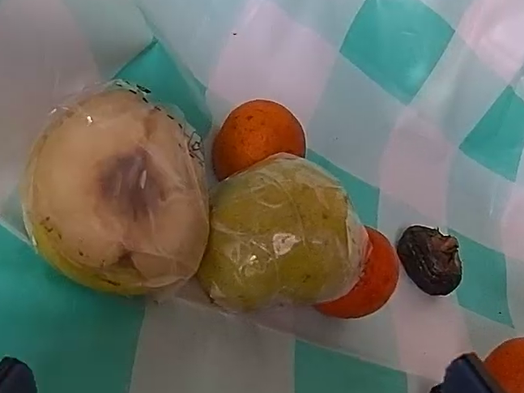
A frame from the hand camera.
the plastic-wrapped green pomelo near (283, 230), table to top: 4 centimeters
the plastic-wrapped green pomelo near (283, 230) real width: 5 centimeters
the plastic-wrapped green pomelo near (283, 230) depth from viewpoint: 16 centimeters
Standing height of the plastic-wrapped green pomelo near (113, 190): 4 centimeters
